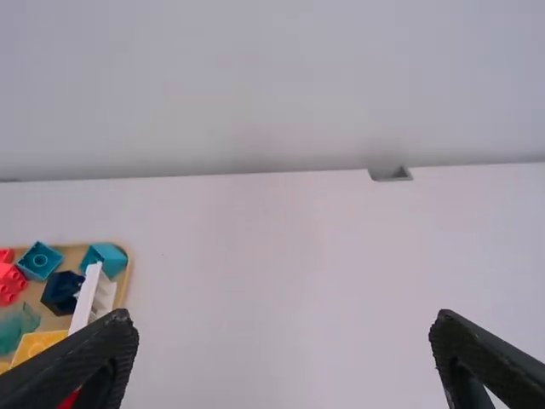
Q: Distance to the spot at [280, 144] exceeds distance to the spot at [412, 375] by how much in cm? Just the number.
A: 19.0
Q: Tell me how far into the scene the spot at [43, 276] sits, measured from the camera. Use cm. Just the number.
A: 35.7
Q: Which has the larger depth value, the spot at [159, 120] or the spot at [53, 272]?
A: spot at [159, 120]
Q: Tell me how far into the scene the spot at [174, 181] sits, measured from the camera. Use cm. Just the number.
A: 48.2
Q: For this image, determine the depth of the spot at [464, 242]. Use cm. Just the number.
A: 42.6
